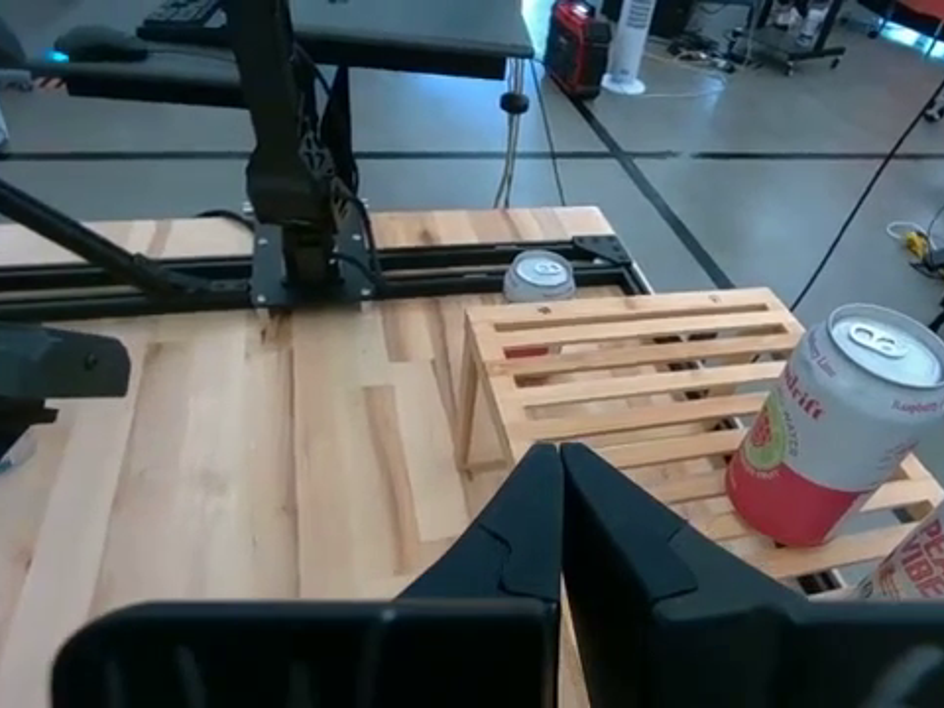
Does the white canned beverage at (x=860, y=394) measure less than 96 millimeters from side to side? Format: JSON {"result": true}
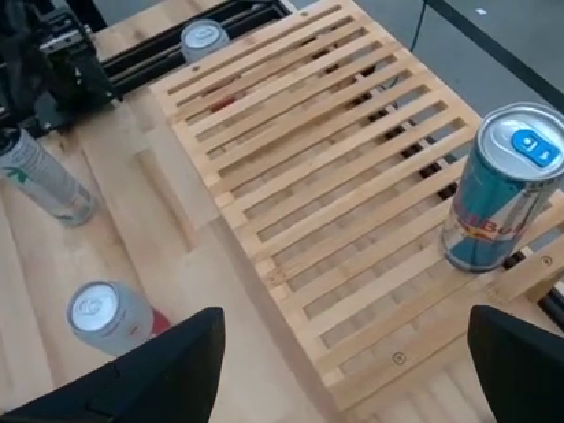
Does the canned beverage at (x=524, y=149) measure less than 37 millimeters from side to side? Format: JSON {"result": false}
